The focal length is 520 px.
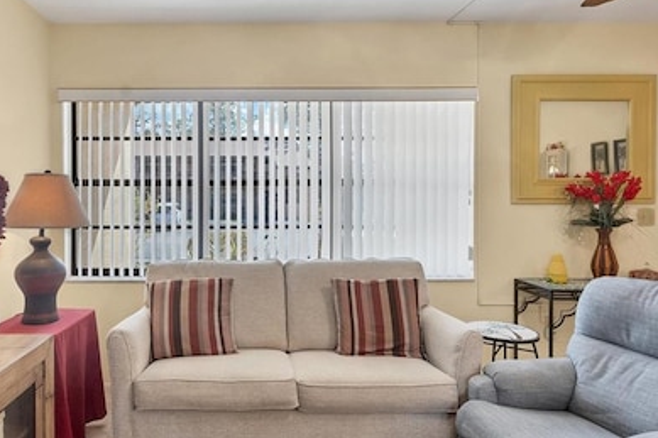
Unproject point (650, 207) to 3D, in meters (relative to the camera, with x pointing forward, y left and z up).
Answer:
(3.92, -2.18, 0.09)

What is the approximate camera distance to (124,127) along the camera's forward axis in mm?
3488

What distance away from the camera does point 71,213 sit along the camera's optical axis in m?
2.52

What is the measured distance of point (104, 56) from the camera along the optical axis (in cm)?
341

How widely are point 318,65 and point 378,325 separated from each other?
6.08 ft

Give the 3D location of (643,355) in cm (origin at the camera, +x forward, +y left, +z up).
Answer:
(226, -122, -54)

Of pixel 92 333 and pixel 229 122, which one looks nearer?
pixel 92 333

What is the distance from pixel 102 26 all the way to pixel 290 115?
4.82 ft

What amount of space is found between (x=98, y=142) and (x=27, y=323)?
1507 millimetres

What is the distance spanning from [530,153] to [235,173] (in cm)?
206

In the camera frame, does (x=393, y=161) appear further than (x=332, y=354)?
Yes

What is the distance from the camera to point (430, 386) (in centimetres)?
248

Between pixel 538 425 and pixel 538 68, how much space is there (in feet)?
8.39

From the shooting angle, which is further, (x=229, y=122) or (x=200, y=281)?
(x=229, y=122)

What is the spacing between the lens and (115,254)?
351cm

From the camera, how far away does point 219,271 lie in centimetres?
298

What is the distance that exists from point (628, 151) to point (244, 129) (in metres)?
2.67

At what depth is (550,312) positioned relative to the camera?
343 cm

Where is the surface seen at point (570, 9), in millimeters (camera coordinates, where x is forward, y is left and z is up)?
(3568, -1537, 1363)

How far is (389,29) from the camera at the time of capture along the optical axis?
3671 mm

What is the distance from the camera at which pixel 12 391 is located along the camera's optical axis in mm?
1697
